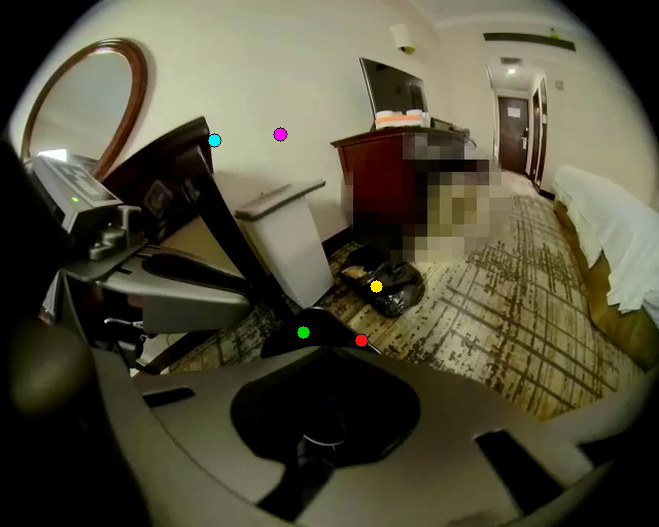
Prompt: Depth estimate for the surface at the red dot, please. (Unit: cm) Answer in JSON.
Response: {"value_cm": 29.7}

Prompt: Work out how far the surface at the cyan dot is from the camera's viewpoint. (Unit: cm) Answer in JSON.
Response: {"value_cm": 45.5}

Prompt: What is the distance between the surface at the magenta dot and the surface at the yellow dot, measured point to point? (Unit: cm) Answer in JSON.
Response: {"value_cm": 83.4}

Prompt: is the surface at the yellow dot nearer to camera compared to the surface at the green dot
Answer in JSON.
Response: {"value": false}

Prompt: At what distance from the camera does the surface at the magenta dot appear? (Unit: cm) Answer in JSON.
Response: {"value_cm": 60.4}

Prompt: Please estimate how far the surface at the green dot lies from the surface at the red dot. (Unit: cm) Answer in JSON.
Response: {"value_cm": 18.6}

